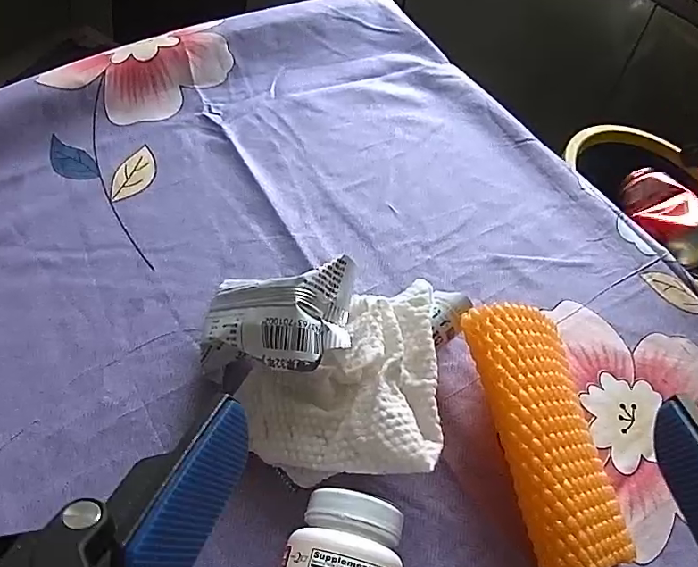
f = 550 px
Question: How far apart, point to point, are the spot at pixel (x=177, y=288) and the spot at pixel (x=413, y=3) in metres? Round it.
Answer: 0.80 meters

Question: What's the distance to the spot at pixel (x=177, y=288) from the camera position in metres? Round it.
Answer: 0.30 meters

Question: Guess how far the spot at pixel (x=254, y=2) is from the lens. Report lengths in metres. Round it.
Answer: 1.11 meters

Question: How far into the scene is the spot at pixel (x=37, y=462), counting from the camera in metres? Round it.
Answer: 0.22 meters

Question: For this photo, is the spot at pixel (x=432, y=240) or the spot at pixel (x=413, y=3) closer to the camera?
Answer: The spot at pixel (x=432, y=240)

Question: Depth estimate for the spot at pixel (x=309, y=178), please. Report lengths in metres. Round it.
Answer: 0.36 meters

